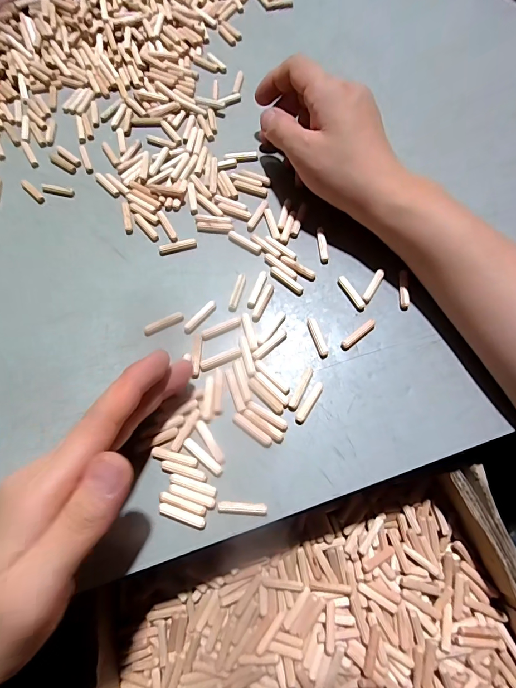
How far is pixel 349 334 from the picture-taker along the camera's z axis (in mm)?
265

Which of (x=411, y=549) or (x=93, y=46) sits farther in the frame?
(x=93, y=46)

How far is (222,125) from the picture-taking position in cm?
34.2

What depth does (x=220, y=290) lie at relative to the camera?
28.1 centimetres

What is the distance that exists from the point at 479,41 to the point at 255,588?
535 millimetres

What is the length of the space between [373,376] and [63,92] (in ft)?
1.256

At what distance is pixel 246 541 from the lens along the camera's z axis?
0.933 feet

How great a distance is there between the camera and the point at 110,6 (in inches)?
14.69

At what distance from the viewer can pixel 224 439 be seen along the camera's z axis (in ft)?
0.788

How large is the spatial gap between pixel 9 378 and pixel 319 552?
0.839ft

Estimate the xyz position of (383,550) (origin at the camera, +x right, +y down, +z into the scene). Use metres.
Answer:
(0.094, 0.154, 0.282)

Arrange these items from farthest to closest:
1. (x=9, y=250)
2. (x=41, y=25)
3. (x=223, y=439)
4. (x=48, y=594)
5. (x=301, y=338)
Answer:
(x=41, y=25)
(x=9, y=250)
(x=301, y=338)
(x=223, y=439)
(x=48, y=594)

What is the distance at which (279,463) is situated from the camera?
236mm

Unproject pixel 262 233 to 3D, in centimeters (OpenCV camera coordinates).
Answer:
(0.4, -8.6, 29.4)

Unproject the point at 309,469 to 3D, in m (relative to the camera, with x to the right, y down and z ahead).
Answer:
(0.032, 0.078, 0.234)

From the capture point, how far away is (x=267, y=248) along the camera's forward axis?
28.8 centimetres

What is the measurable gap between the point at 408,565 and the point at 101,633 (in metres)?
0.229

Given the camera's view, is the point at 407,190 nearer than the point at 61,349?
Yes

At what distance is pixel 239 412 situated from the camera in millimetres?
241

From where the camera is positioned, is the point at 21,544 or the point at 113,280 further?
the point at 113,280

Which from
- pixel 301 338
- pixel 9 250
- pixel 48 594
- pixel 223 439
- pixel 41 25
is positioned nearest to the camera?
pixel 48 594

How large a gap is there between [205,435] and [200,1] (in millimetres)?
444

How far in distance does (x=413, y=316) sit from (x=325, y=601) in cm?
20.9
